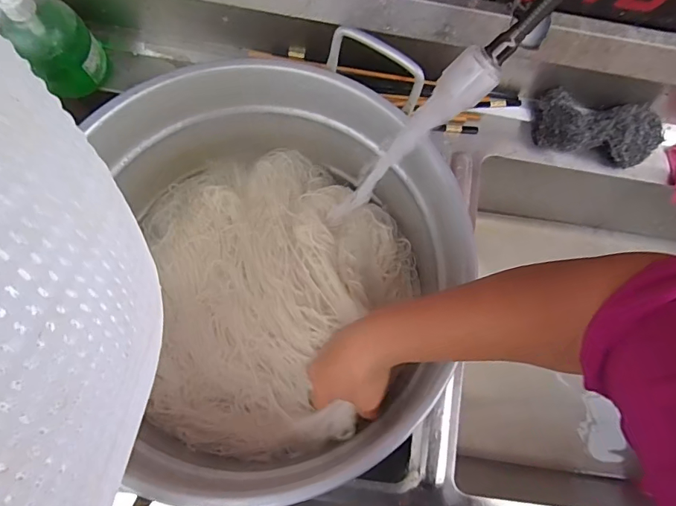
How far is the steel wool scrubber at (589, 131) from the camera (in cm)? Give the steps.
Edges: (531, 113), (663, 141)
Actual span ≈ 17.1 cm
Apparent span = √((663 − 531)² + (141 − 113)²) = 135 px
Focal length ≈ 460 px
Depth = focal length × actual span / apparent span = 460 × 17.1 / 135 = 58.3 cm
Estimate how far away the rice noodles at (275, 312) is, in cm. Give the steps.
Edges: (279, 149), (279, 457)
Actual span ≈ 37.0 cm
Apparent span = 457 − 149 = 308 px
Depth = focal length × actual span / apparent span = 460 × 37.0 / 308 = 55.3 cm
